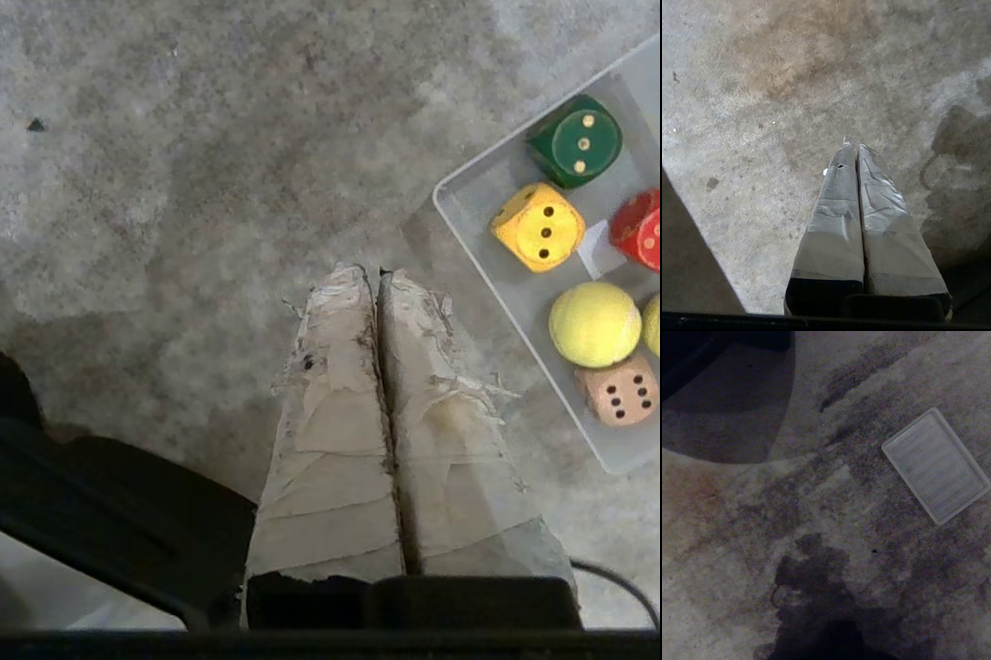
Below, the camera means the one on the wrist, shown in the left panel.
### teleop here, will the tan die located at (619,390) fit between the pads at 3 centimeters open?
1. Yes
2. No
2

